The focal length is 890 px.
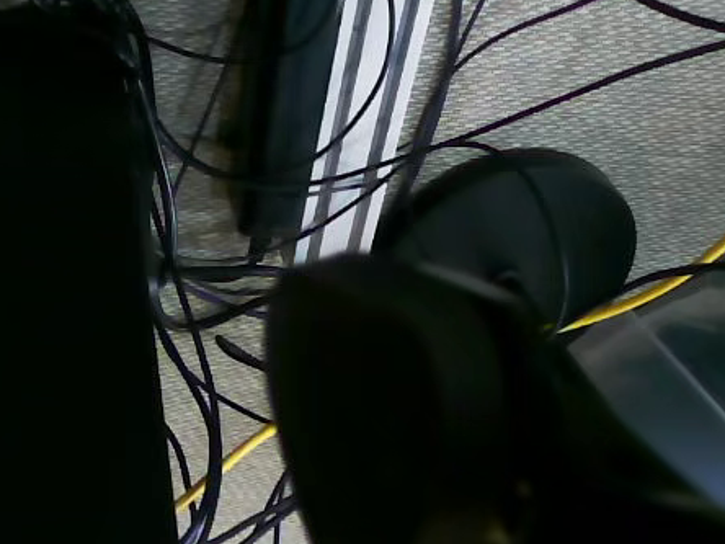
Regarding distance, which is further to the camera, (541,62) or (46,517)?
(541,62)

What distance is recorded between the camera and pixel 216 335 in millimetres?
713

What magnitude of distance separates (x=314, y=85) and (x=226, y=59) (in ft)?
0.20

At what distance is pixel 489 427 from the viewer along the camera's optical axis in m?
0.08

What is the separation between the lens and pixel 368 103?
64.4 centimetres

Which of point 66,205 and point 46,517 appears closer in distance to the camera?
point 46,517

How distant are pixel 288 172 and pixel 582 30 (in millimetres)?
226

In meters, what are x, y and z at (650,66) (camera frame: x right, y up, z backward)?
(0.195, 0.142, -0.720)

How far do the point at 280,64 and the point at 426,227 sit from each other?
0.560ft

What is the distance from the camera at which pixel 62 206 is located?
385mm

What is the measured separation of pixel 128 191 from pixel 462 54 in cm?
33.3

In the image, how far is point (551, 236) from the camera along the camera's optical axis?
0.73 metres

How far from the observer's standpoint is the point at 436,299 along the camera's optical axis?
0.09 meters

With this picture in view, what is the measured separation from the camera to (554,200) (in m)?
0.72

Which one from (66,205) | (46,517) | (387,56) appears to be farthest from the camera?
(387,56)

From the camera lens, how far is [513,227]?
28.17 inches

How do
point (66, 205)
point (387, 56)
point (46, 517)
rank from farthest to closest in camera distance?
point (387, 56), point (66, 205), point (46, 517)

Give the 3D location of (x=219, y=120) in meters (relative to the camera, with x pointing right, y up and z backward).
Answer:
(-0.103, 0.107, -0.640)

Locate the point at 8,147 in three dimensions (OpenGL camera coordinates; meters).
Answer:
(-0.172, 0.063, -0.419)

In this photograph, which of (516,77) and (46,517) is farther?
(516,77)

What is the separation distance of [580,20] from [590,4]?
1.1 centimetres

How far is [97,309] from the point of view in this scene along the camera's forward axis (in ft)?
1.10

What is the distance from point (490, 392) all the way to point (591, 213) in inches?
26.71
